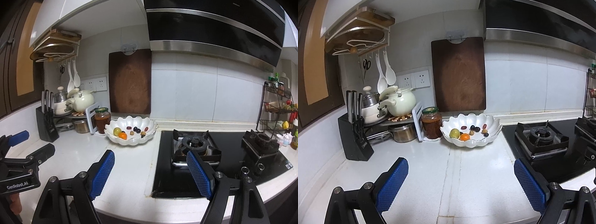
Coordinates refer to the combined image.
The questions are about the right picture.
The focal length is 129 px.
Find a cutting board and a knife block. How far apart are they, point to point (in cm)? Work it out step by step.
Cutting board: pixel (459, 75), depth ≈ 62.9 cm
Knife block: pixel (354, 140), depth ≈ 42.1 cm
Gap in the image plane ≈ 56.0 cm
Depth gap = 62.9 - 42.1 = 20.8 cm
Distance = sqrt(gap in the image plane^2 + depth gap^2) = sqrt(56.0^2 + 20.8^2) = 59.7 cm
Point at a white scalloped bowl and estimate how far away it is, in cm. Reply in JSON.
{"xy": [494, 123], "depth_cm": 63.4}
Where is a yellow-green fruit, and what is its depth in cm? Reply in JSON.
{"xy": [454, 133], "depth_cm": 59.1}
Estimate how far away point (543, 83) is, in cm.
64.6
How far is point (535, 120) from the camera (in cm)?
71.5
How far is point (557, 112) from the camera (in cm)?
69.7
